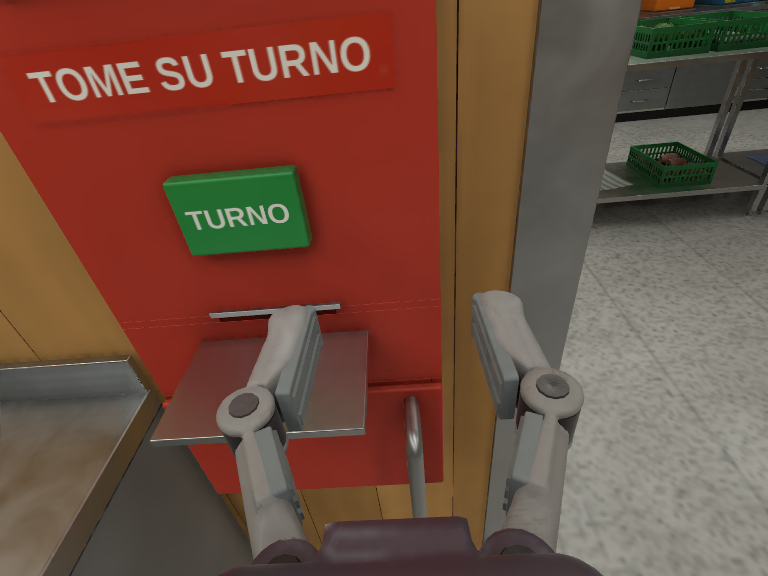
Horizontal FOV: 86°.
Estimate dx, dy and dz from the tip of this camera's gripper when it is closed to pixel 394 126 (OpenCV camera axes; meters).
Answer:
(0.002, -0.095, 0.087)

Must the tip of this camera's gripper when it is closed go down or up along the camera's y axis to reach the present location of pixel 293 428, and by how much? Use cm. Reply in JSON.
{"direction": "down", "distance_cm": 2.1}

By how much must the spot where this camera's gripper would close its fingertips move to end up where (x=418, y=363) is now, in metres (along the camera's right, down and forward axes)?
(0.022, 0.042, 0.186)

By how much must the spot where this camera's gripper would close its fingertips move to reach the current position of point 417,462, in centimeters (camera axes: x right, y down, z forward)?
(2.0, 10.8, 16.7)

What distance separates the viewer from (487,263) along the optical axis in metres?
0.43

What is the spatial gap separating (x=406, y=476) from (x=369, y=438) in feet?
0.22

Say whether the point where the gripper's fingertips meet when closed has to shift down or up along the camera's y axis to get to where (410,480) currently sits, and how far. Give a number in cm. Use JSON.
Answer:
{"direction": "down", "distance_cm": 12.8}

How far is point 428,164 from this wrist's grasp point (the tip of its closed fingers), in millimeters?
128

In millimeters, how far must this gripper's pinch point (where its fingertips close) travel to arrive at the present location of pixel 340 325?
168

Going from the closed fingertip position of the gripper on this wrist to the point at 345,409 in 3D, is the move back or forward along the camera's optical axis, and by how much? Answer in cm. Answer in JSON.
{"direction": "forward", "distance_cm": 11.3}

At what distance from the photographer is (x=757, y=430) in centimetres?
136.6

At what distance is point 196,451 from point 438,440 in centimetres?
20.9

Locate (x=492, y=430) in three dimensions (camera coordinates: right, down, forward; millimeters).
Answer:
(158, 208, 600)

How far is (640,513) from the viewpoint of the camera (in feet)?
3.92

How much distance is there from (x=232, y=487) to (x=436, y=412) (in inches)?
8.54

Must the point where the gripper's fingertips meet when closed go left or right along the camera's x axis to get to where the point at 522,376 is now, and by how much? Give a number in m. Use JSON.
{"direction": "right", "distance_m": 0.029}

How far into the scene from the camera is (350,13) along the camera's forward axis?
17.9 cm

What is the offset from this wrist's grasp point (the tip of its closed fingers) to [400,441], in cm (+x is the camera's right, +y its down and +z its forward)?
(1.1, 11.6, 22.9)

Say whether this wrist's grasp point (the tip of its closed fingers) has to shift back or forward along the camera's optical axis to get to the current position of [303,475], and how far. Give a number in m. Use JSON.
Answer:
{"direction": "forward", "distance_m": 0.260}

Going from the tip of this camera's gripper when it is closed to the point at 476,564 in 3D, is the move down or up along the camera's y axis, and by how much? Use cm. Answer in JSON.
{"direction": "down", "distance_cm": 2.2}
